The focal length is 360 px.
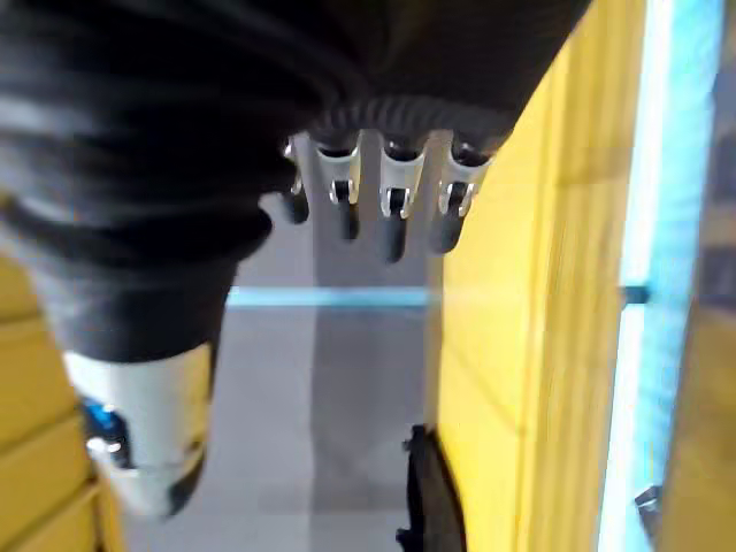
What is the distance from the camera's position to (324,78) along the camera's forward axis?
0.066 metres

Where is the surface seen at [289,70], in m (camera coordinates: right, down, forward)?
(-0.010, -0.037, 0.061)

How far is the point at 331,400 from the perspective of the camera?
0.982 meters

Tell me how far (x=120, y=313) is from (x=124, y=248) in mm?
26

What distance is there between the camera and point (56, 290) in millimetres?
88

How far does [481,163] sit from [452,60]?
0.045 meters

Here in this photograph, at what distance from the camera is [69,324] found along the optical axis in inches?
3.85

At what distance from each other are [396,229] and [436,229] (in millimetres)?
38

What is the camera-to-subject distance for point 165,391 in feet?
0.391

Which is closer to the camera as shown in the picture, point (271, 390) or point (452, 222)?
point (452, 222)

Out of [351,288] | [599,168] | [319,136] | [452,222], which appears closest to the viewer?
[319,136]

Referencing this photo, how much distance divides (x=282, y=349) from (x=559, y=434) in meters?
0.761

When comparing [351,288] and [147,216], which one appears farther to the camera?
[351,288]

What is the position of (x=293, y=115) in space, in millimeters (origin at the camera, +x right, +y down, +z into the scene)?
(-11, -33, 67)

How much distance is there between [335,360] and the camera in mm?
959

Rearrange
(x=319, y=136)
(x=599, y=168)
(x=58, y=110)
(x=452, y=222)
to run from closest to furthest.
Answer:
(x=58, y=110) → (x=319, y=136) → (x=452, y=222) → (x=599, y=168)

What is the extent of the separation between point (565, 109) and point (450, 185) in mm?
165

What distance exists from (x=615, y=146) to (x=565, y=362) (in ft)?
0.496

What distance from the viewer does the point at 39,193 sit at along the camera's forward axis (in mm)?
60

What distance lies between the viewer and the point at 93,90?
0.164 ft

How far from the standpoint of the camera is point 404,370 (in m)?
0.955

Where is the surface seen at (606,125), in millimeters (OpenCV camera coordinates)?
(166, -108, 235)
